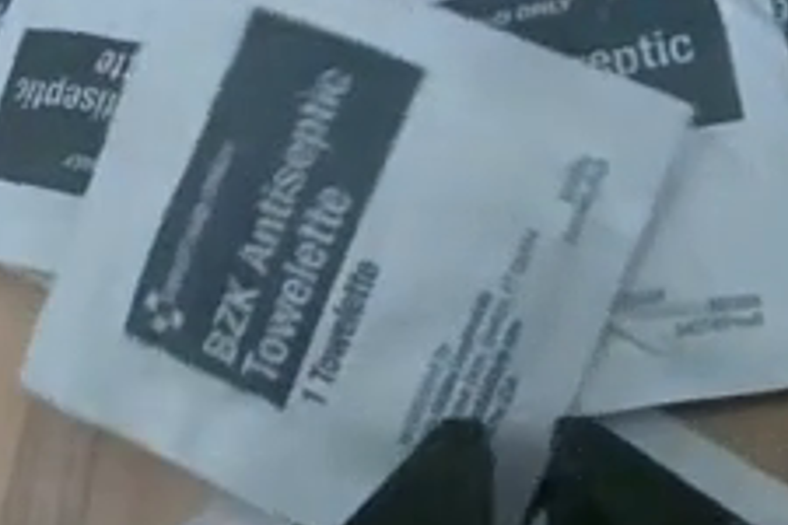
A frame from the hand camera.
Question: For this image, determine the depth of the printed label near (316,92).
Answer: 12.7 cm

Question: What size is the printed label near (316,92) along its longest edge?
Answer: 4.0 cm

